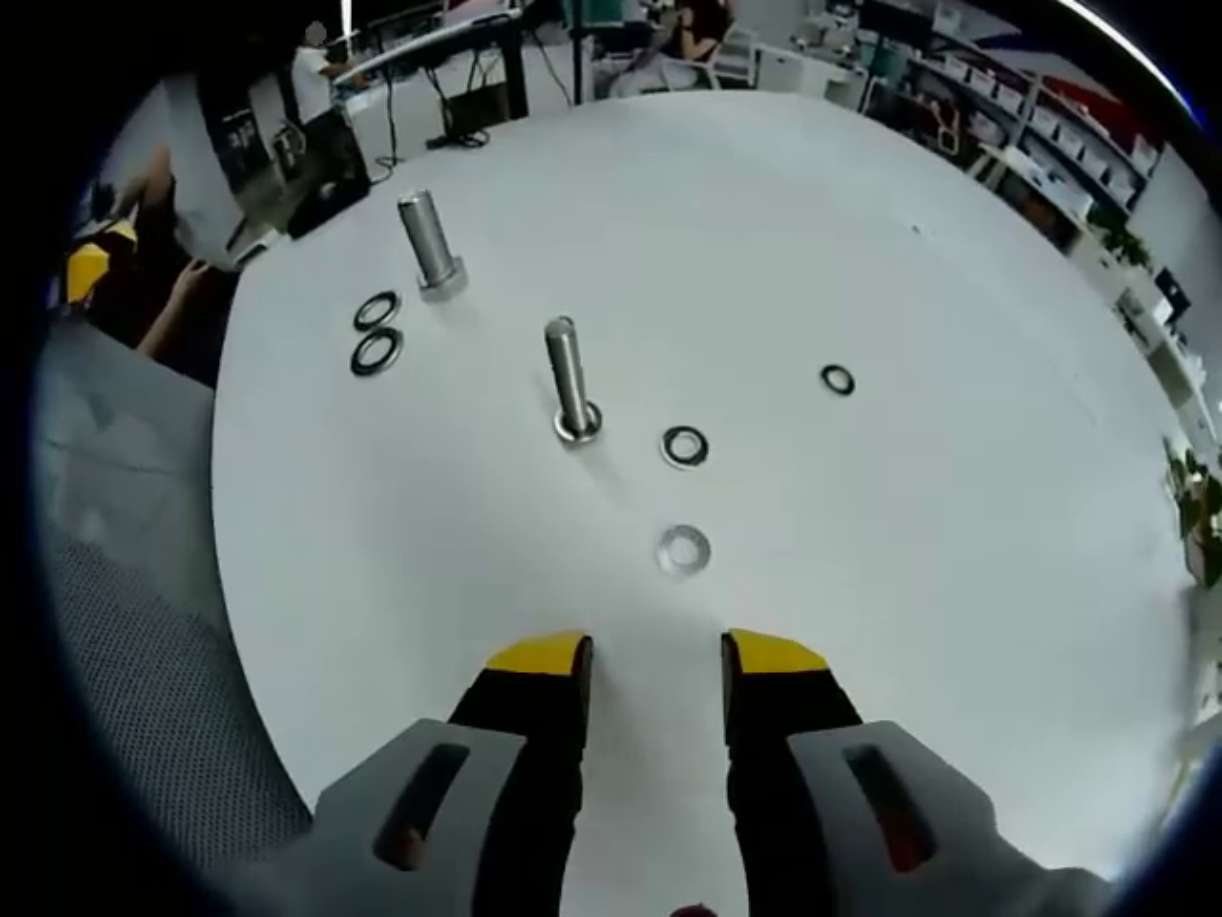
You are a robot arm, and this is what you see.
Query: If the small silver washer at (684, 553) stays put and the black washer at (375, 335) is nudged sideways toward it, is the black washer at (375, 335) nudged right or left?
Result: Right
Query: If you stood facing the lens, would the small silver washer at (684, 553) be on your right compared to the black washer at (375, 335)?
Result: No
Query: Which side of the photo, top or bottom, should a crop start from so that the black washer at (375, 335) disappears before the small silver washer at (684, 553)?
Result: Top
